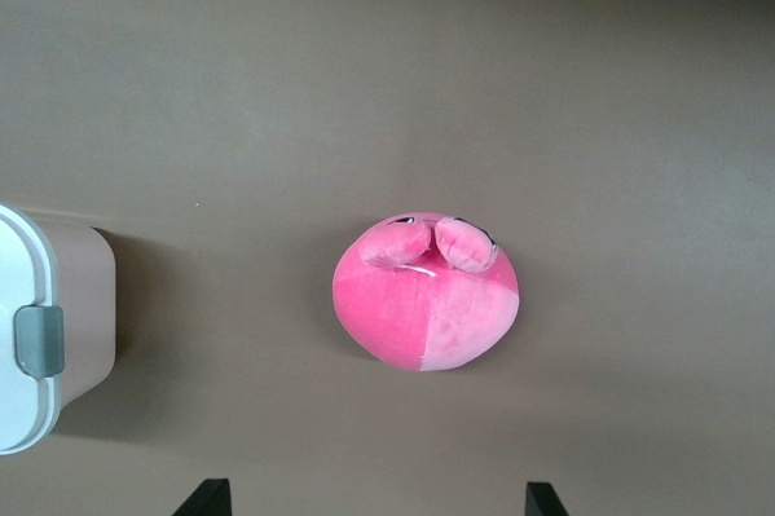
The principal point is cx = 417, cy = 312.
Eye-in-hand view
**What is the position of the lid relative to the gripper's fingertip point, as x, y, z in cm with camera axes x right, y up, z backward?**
(-32.0, 6.1, -26.0)

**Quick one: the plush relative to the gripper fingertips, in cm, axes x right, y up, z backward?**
(2.0, 7.3, -26.9)

